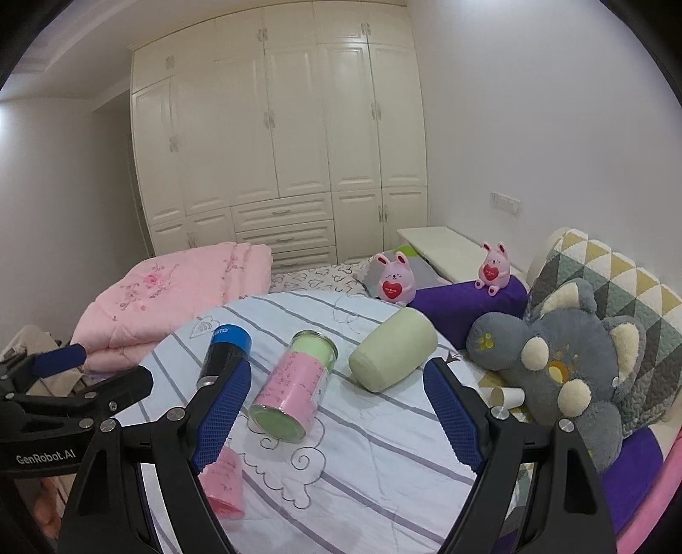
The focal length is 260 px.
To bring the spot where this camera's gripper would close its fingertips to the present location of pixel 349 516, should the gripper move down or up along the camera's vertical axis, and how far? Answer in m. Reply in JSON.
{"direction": "down", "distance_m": 0.171}

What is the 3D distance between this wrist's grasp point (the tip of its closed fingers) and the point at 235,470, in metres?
0.174

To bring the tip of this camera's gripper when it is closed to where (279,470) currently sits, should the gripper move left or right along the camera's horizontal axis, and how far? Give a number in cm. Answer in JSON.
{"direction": "left", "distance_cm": 6.2}

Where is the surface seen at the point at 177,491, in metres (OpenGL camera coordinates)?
(-0.039, -0.049, -0.041)

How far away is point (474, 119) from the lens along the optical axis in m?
1.111

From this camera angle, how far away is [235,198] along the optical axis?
1832 millimetres

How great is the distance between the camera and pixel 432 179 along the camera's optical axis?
6.010 feet

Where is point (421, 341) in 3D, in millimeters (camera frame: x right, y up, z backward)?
(107, -62, -316)

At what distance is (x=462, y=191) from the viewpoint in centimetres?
147.2

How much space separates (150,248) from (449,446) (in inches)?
157.36

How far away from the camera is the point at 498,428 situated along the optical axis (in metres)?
0.064

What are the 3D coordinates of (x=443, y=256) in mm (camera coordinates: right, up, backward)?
(561, 187, -1301)

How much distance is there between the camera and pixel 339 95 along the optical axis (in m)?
1.550

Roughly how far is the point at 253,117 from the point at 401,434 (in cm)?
205.6

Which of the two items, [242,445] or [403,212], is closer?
[242,445]

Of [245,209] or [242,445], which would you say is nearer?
[242,445]

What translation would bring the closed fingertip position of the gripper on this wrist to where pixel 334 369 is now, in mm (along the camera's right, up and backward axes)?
(-4, -73, -230)

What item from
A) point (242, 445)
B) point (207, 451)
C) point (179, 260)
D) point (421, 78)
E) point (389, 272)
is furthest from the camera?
point (421, 78)

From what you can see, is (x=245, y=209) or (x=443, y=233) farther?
(x=245, y=209)

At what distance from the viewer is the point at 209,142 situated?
1.590 meters

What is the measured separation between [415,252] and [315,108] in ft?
4.211

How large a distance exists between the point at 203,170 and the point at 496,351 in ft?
6.984

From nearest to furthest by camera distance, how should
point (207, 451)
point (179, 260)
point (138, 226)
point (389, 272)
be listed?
point (207, 451), point (389, 272), point (179, 260), point (138, 226)

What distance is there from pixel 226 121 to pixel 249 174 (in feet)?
1.572

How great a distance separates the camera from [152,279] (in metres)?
1.120

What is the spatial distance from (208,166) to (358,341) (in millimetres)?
1928

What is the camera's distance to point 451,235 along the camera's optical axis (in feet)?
5.251
